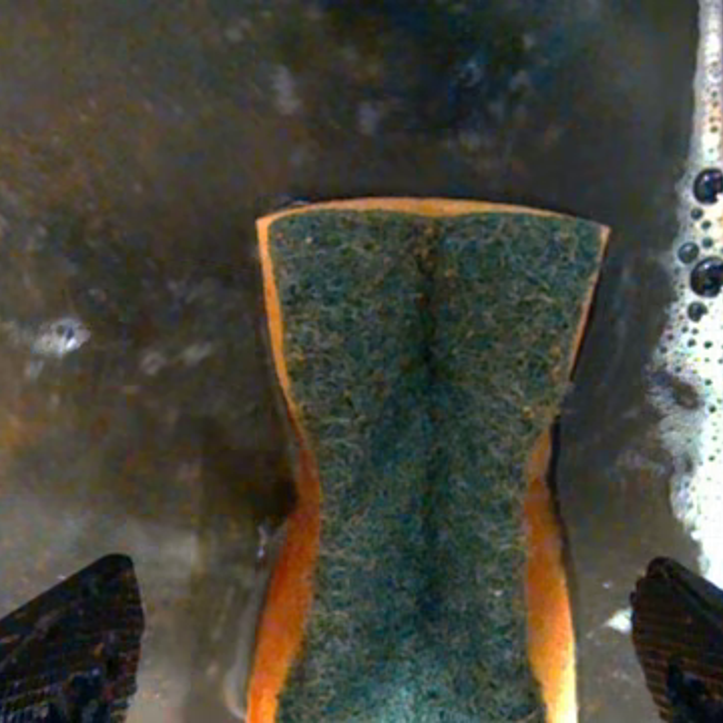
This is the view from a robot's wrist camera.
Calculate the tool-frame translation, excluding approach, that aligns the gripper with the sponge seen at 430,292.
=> right by 0.7 cm and up by 4.0 cm
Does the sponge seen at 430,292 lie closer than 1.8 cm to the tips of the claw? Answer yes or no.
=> no
